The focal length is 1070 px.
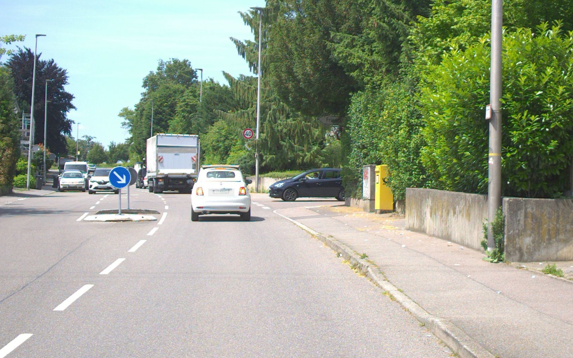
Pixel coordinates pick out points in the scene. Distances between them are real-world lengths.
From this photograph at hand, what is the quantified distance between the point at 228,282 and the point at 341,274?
189 cm

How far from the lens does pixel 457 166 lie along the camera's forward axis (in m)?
18.9

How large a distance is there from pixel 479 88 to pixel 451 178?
622 cm

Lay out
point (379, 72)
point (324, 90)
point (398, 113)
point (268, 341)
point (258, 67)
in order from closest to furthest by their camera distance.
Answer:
point (268, 341) < point (398, 113) < point (379, 72) < point (324, 90) < point (258, 67)

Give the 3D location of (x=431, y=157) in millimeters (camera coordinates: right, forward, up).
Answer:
(2997, 22248, 439)

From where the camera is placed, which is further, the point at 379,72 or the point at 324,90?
the point at 324,90

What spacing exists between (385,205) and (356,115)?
4000 mm

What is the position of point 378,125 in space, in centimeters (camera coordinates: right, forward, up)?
(260, 3044, 151)

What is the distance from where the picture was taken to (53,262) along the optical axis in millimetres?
16397

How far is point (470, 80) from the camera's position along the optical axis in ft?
52.4

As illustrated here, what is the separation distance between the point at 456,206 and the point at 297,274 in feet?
16.2

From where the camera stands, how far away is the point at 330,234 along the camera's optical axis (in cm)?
2218

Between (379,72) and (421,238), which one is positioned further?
(379,72)

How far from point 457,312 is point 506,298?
3.78 feet

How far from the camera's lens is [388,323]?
10305 mm

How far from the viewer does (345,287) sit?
1307 centimetres

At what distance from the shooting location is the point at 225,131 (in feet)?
247

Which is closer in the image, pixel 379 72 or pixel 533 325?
pixel 533 325

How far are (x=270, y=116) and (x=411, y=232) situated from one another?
135 feet

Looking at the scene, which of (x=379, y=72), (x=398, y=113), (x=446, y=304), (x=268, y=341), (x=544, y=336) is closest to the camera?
(x=544, y=336)

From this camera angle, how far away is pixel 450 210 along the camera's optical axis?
19297mm

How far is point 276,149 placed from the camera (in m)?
59.8

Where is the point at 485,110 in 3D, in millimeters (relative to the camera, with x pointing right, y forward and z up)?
(2911, 15719, 998)
